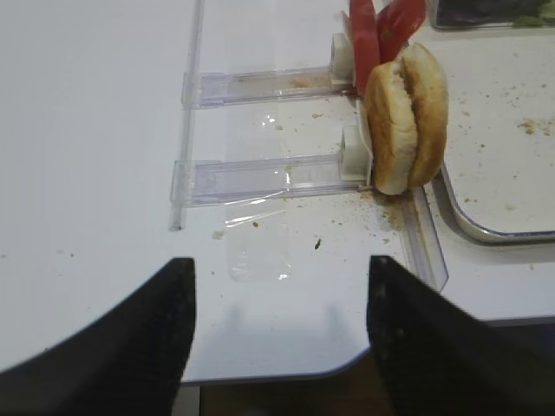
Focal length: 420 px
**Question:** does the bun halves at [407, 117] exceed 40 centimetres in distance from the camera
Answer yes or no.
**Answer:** no

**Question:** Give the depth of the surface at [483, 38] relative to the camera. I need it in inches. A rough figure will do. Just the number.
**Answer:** 16

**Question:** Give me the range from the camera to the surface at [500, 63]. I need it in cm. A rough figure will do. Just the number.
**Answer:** 38

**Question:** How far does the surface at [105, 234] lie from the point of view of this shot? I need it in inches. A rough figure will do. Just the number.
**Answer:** 12

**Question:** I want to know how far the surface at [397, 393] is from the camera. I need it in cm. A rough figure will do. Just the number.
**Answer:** 10

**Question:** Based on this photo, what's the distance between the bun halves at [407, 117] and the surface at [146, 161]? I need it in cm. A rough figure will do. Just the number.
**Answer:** 21

